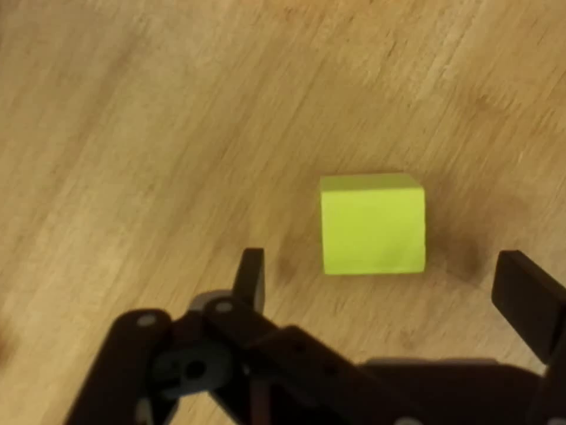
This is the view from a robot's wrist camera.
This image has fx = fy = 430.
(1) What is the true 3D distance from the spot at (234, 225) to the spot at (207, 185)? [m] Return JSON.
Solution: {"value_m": 0.020}
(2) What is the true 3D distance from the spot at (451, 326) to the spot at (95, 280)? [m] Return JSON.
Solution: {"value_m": 0.146}
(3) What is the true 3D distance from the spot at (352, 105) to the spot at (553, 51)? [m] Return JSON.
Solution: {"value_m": 0.077}
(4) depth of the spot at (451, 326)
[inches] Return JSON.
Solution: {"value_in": 6.7}
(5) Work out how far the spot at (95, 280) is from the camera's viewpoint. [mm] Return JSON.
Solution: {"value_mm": 181}
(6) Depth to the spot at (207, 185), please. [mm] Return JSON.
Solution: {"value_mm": 174}
